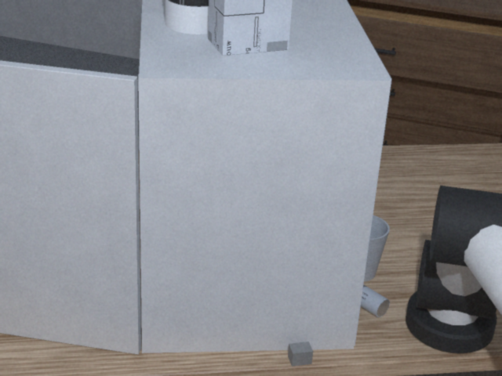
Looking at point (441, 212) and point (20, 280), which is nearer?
point (441, 212)

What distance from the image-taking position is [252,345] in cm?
135.3

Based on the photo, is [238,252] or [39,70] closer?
[39,70]

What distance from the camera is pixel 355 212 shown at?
1251mm

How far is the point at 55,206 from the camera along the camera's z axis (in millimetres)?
1230

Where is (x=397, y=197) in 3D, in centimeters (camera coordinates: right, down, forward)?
(28.9, 1.9, 178.2)

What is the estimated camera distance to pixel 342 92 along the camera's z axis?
1.158 metres

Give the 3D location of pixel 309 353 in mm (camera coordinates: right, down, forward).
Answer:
(86, 244, 1328)

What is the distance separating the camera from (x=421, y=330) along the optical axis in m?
1.382

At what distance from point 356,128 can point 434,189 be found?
2.224ft

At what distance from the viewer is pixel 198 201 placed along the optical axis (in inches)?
48.03

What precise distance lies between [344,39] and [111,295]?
19.42 inches

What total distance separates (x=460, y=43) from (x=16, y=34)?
2669 mm

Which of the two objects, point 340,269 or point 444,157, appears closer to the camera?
point 340,269

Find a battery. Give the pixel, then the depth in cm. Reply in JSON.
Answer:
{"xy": [374, 301], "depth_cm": 143.3}

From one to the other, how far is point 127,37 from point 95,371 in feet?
10.067

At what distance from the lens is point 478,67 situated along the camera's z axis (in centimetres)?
234.3

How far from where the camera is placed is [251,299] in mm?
1310
